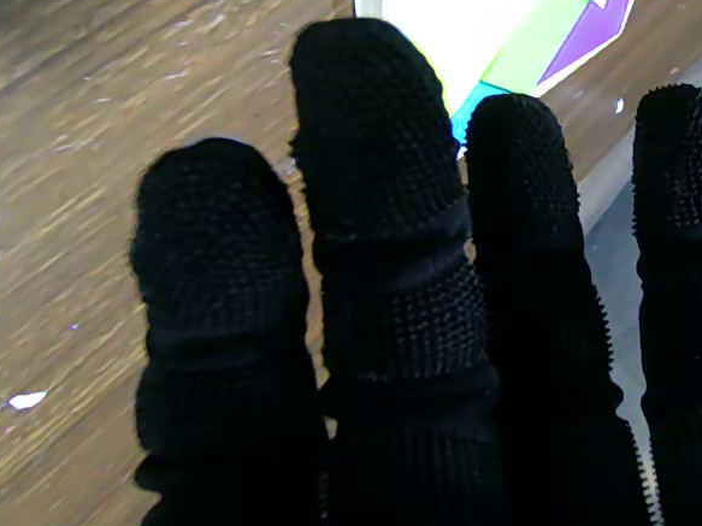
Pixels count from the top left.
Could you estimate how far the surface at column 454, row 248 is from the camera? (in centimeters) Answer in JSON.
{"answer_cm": 7.8}
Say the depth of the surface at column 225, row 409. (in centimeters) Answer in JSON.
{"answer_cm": 8.6}
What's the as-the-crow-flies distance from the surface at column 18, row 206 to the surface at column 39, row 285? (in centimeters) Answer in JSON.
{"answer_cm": 2.9}
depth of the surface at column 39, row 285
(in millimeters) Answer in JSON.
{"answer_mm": 184}
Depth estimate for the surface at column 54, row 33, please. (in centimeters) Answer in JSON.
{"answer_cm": 13.6}
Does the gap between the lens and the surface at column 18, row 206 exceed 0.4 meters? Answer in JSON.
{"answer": false}
